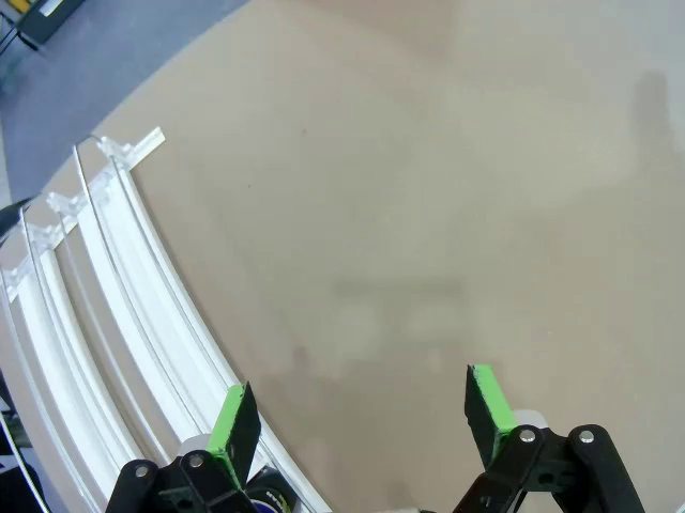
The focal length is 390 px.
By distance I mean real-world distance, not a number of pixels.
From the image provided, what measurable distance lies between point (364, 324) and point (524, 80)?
0.22 meters

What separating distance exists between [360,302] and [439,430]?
9.8cm

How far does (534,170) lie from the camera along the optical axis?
0.24 metres

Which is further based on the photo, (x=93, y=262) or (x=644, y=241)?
(x=93, y=262)

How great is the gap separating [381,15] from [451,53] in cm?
7.0

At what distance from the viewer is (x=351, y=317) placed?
0.25 metres

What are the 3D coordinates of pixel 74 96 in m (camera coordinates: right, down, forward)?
(-0.971, -0.636, 1.014)

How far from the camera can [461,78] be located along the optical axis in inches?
10.10

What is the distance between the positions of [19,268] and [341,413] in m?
0.35

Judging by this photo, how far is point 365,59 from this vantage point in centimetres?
26.9

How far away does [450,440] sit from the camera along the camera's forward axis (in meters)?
0.23

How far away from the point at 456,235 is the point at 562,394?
0.13 metres

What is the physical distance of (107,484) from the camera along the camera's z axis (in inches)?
9.94

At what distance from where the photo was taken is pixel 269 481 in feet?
0.74

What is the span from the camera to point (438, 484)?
226mm

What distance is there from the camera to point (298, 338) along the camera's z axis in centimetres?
25.0

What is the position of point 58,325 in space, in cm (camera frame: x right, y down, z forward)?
(-26.0, 4.4, 27.6)

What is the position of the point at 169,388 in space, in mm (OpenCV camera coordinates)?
(-131, 81, 253)

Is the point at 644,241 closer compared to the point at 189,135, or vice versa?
the point at 644,241

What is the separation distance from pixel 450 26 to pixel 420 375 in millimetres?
272

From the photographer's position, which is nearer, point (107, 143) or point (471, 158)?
point (471, 158)
